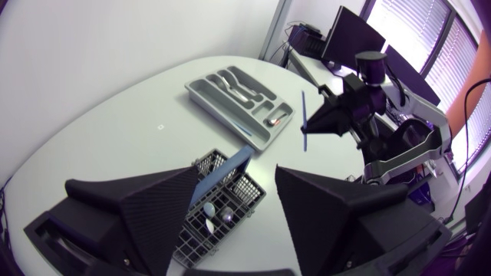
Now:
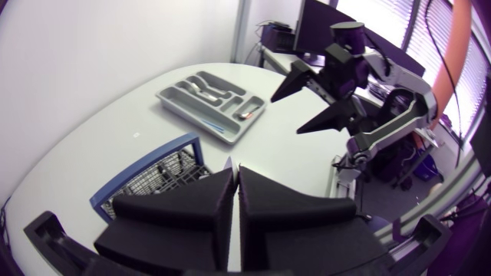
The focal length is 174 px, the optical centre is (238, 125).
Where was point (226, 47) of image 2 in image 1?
[255, 42]
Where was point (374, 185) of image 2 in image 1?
hidden
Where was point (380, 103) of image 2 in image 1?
[393, 126]
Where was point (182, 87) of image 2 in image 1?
[212, 80]
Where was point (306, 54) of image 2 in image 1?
[331, 62]
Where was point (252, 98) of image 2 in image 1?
[282, 104]
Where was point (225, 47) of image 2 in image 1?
[254, 41]
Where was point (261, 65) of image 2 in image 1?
[285, 64]
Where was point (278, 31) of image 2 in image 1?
[309, 34]
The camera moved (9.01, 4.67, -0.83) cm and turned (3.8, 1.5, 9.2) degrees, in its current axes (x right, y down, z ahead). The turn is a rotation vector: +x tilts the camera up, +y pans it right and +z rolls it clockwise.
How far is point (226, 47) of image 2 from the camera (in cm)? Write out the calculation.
Same point in image 1: (255, 42)
Lens distortion: too large to triangulate
Estimated depth ≈ 131.2 cm
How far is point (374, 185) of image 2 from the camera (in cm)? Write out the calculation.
Same point in image 1: hidden, so can't triangulate
Estimated depth ≈ 129.8 cm
